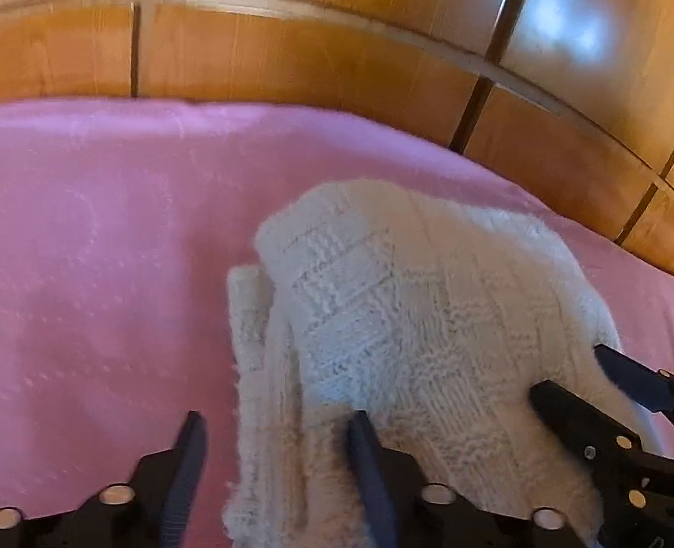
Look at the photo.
what depth is point (55,52) at
A. 23 centimeters B. 47 centimeters C. 33 centimeters
Answer:
C
How far does the camera sit from point (320,379)?
A. 24 centimeters B. 14 centimeters
Answer:
B
Distance of point (285,169) from camera < 14 centimeters?
A. No B. Yes
Answer:
A
camera distance: point (125,243) less than point (420,506)?
A. Yes B. No
Answer:
B
Point (11,191) vs point (75,301): is the first one nearer the camera?
A. No B. Yes
Answer:
A
